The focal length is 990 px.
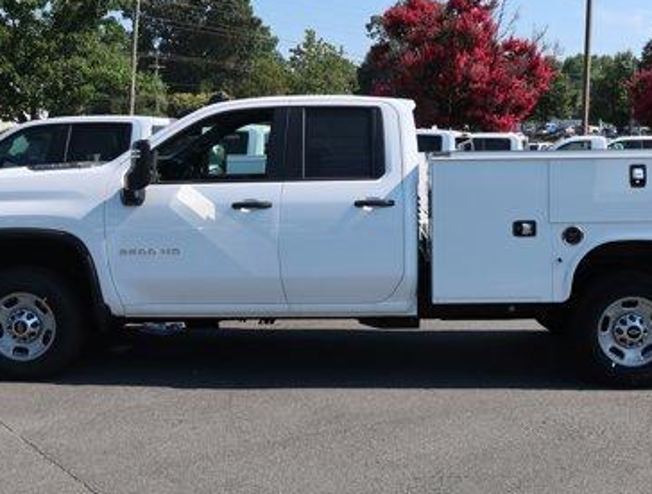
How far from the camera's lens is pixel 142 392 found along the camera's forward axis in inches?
275

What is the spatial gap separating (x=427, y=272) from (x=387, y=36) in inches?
907

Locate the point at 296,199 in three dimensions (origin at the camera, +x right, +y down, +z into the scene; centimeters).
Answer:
(-20, -33, 687)

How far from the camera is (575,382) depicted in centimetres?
729

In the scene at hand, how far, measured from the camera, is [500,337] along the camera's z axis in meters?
9.00

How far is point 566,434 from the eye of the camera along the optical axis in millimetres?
6037

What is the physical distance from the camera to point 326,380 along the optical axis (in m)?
7.31

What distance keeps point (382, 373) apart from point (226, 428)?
1.75 meters

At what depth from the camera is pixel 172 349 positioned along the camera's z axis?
841 centimetres

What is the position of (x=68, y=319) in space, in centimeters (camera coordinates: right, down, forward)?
(-182, 51, 712)

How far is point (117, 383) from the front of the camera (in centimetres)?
723

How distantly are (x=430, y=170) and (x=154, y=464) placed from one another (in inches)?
108

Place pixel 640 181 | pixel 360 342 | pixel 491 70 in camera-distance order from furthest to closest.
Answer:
1. pixel 491 70
2. pixel 360 342
3. pixel 640 181

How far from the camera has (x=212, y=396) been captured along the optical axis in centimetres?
689

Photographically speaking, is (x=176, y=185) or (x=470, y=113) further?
(x=470, y=113)

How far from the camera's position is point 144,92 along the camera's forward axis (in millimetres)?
39727

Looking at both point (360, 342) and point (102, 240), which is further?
point (360, 342)

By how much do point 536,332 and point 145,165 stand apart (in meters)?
4.24

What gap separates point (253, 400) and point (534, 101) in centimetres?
2285

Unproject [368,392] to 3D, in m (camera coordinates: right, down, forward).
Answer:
(0.29, 1.01, 6.96)

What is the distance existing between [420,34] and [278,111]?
20.4m

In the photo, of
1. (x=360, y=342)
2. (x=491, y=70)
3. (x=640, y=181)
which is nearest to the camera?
(x=640, y=181)
